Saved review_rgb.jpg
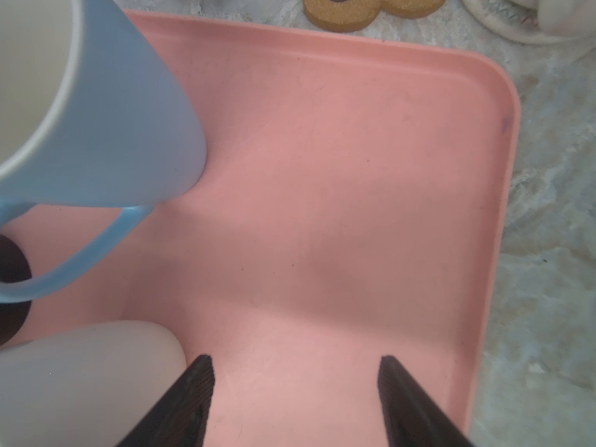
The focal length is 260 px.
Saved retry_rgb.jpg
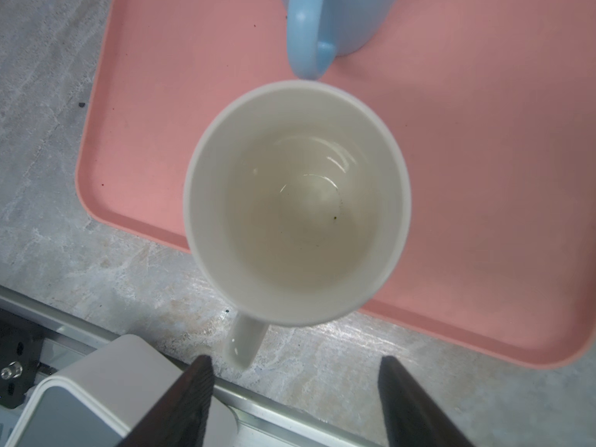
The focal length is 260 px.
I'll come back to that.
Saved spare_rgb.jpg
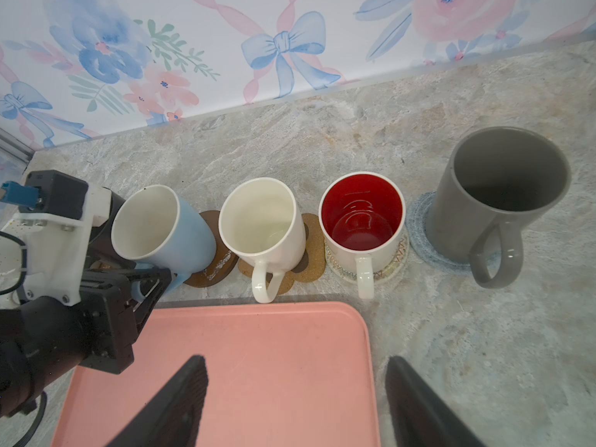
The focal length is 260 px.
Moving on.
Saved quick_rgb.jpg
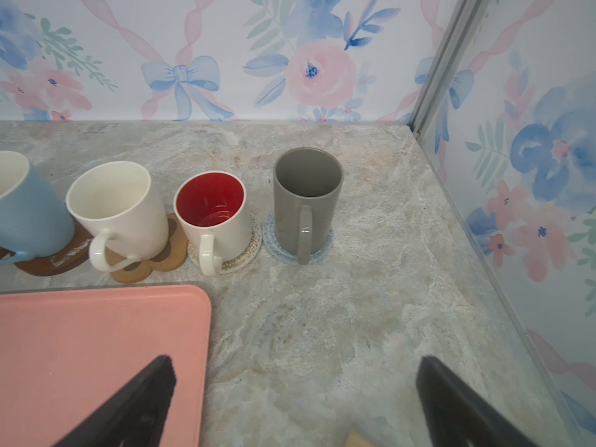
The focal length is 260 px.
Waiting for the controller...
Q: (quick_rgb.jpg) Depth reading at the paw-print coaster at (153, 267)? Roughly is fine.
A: 0.35m
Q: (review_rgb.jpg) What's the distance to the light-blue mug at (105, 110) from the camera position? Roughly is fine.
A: 0.09m
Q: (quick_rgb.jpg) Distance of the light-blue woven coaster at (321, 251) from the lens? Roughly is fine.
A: 0.38m
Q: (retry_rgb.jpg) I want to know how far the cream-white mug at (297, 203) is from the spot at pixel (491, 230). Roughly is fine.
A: 0.14m
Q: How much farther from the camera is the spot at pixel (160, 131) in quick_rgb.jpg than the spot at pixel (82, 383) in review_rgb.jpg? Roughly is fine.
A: 0.42m
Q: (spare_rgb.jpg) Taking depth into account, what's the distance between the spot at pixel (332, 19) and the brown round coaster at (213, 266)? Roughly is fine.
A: 0.39m
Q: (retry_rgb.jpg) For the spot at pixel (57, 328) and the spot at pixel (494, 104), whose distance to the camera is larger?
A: The spot at pixel (57, 328)
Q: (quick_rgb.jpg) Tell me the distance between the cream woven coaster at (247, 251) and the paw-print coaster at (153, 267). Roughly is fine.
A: 0.12m
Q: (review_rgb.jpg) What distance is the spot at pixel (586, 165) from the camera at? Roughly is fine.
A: 0.15m
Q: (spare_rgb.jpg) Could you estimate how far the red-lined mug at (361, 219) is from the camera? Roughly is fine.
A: 0.33m
